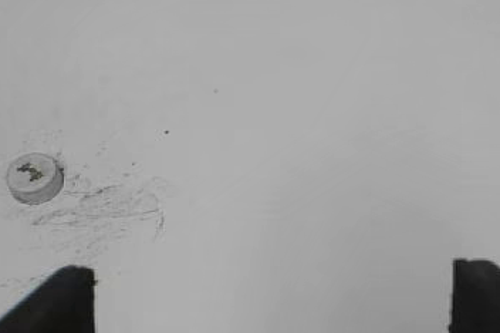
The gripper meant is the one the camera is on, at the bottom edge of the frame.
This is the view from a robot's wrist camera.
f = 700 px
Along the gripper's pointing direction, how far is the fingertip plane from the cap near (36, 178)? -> 26.8 cm
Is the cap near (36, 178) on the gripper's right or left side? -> Left
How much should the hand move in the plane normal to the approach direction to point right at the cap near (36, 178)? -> Left 13.4 cm / down 9.6 cm
